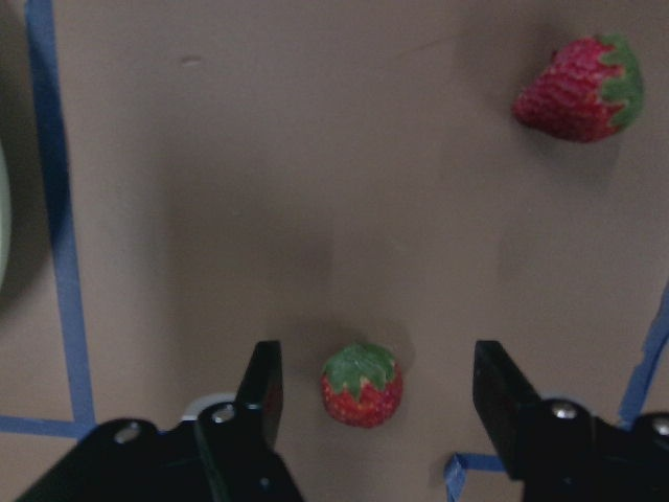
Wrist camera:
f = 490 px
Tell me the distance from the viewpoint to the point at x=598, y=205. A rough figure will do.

180mm.

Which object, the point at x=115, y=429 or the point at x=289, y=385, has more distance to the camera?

The point at x=289, y=385.

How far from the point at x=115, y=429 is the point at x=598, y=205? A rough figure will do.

170mm.

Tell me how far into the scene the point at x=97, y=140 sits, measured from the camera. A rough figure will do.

175mm.

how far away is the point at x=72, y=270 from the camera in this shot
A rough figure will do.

193mm.

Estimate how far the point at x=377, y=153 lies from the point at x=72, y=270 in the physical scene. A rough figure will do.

128mm.

